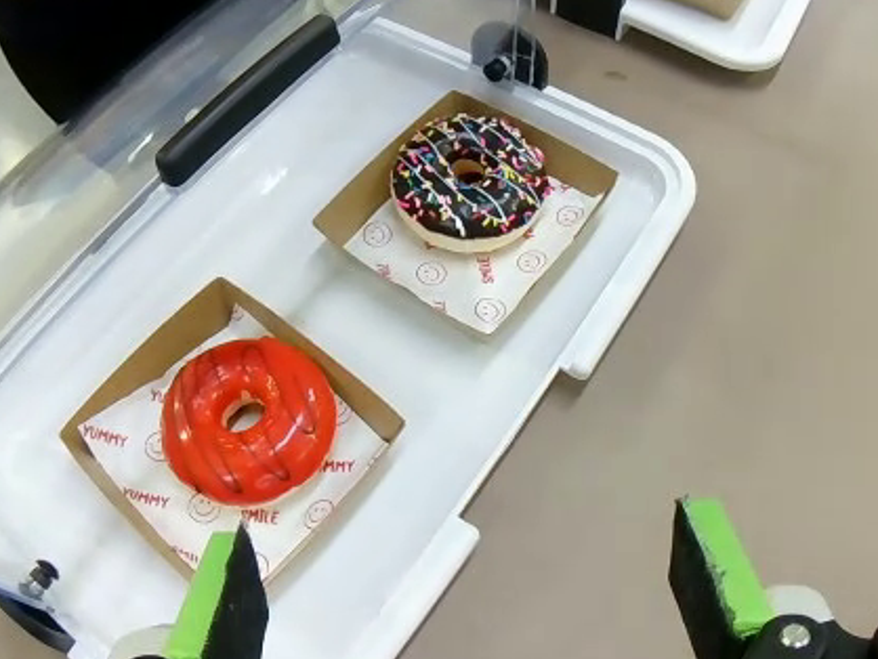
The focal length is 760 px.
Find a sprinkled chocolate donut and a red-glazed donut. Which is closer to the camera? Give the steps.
Sprinkled chocolate donut: at (469, 181), depth ≈ 45.2 cm
Red-glazed donut: at (253, 464), depth ≈ 35.8 cm
Depths: 35.8 < 45.2
Closer to the camera: red-glazed donut
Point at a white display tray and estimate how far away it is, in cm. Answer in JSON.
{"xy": [370, 576], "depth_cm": 36.1}
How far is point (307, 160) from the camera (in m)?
0.502
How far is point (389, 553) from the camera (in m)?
0.368
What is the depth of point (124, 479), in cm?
38.0
